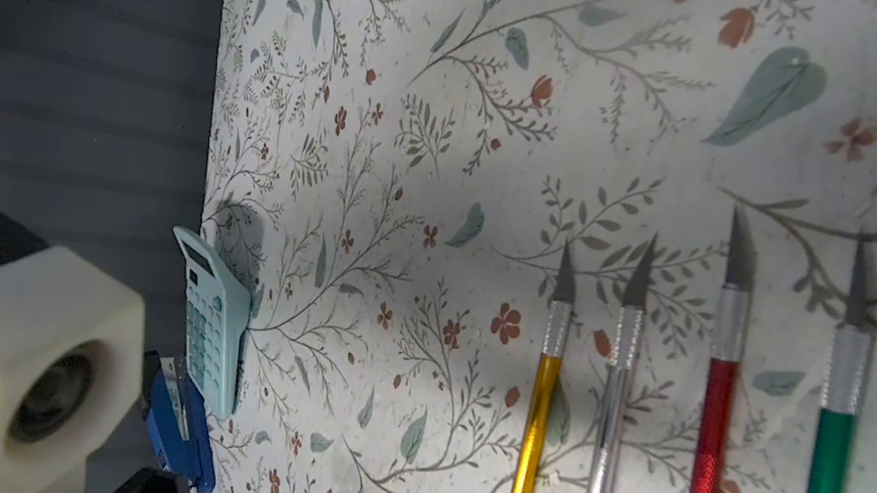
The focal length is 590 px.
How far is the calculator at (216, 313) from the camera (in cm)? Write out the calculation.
True size ≈ 13.5 cm
Edges: (210, 247), (226, 416)
Size in pixels = √((226 − 210)² + (416 − 247)²) = 170 px
Depth = focal length × true size ÷ size in pixels = 590 × 13.5 ÷ 170 = 46.9 cm
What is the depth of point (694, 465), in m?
0.177
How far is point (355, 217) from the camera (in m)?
0.365
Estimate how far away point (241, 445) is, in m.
0.489
